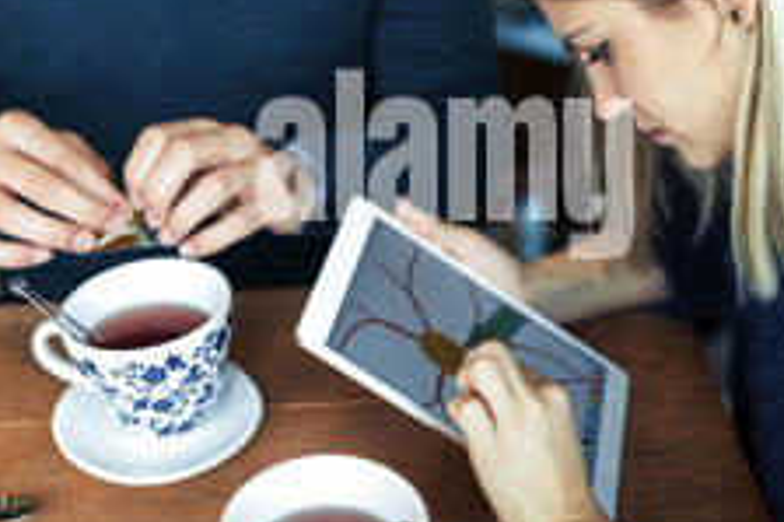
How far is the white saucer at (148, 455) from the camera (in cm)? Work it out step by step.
Endpoints: (53, 443), (264, 414)
Physical size ≈ 16.7 cm
Size in the image = √((264 - 53)² + (443 - 414)²) = 213 px
Focal length ≈ 1270 px
Distance from the camera = focal length × physical size / size in the image = 1270 × 16.7 / 213 = 99.6 cm
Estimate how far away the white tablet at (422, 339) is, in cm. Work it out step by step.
Endpoints: (320, 268), (623, 458)
Physical size ≈ 28.9 cm
Size in the image = √((623 - 320)² + (458 - 268)²) = 358 px
Distance from the camera = focal length × physical size / size in the image = 1270 × 28.9 / 358 = 102.5 cm
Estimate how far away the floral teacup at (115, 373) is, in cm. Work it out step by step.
Endpoints: (31, 348), (228, 348)
Physical size ≈ 15.0 cm
Size in the image = 228 - 31 = 197 px
Distance from the camera = focal length × physical size / size in the image = 1270 × 15.0 / 197 = 96.7 cm
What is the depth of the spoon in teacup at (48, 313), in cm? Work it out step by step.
Endpoints: (9, 279), (96, 345)
Physical size ≈ 8.3 cm
Size in the image = √((96 - 9)² + (345 - 279)²) = 109 px
Distance from the camera = focal length × physical size / size in the image = 1270 × 8.3 / 109 = 96.7 cm
